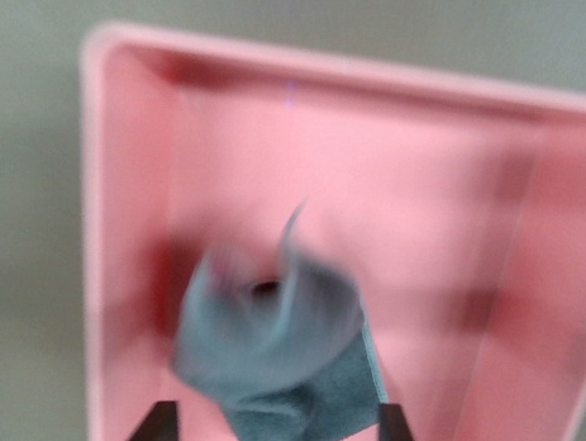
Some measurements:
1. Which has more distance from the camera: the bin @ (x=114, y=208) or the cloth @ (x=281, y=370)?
the cloth
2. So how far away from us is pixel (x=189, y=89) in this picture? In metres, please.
roughly 0.287 metres
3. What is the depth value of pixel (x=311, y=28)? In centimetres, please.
roughly 27.9 centimetres
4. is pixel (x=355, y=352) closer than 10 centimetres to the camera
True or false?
false
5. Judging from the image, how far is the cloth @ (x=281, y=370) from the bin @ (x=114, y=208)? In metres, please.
roughly 0.121 metres
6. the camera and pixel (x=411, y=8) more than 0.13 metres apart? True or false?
true
